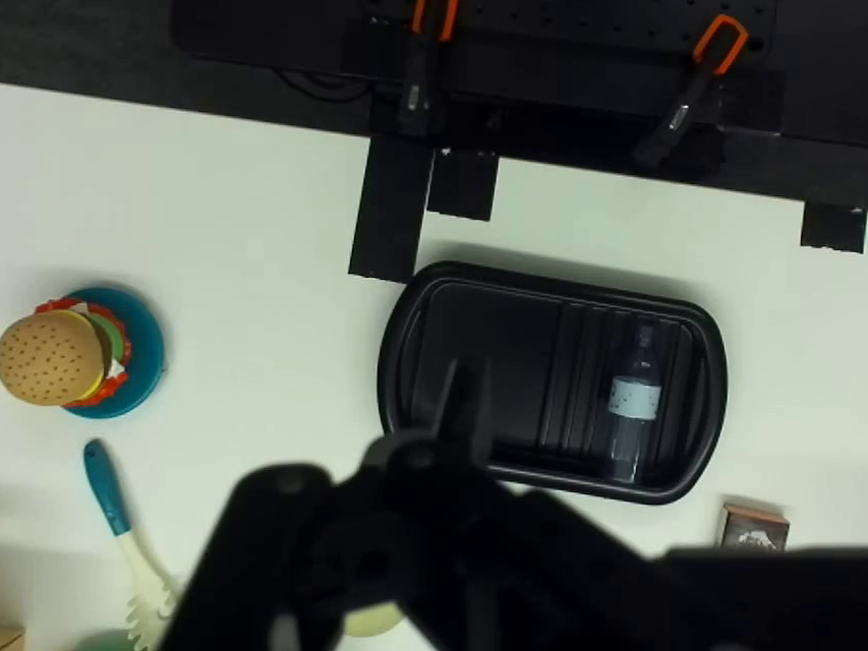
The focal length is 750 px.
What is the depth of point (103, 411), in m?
0.575
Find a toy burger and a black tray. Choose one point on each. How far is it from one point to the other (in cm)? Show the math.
Toy burger: at (72, 364), depth ≈ 52.3 cm
Black tray: at (537, 323), depth ≈ 57.7 cm
Gap across the image ≈ 32.6 cm
Depth gap = 57.7 - 52.3 = 5.4 cm
Total distance = sqrt(gap across the image^2 + depth gap^2) = sqrt(32.6^2 + 5.4^2) = 33.0 cm
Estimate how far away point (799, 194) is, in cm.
136.3
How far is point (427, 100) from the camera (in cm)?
53.2
